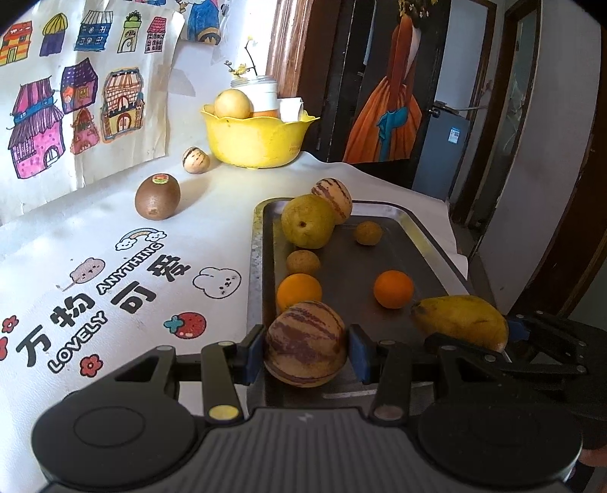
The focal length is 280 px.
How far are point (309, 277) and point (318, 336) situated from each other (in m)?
0.079

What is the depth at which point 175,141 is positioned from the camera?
43.7 cm

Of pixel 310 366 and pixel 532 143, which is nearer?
pixel 310 366

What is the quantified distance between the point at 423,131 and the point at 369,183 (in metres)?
1.053

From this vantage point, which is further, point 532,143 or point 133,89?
point 532,143

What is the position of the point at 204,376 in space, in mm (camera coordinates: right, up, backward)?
(-31, -35, -77)

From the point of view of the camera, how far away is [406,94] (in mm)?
959

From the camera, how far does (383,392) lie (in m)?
0.069

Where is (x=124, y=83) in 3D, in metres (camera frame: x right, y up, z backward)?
(-0.253, 0.251, -0.271)

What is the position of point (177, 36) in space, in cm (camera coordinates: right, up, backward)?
(-20.7, 36.6, -30.8)

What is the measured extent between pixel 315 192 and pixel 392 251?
0.364 ft

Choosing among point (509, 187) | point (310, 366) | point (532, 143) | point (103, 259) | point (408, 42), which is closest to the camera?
point (310, 366)

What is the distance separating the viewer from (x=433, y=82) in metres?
1.078

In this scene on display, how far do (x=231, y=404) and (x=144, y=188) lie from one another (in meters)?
0.293

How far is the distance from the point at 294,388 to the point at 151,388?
0.367 ft

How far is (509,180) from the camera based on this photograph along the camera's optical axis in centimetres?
122.3

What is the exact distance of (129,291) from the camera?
202 mm

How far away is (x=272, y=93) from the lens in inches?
16.27

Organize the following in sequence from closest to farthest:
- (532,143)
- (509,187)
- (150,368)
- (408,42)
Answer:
(150,368) → (408,42) → (532,143) → (509,187)

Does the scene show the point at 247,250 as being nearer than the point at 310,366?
No

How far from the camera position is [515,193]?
113.3cm

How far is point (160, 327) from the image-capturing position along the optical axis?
182 mm

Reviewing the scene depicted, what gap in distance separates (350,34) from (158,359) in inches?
34.13
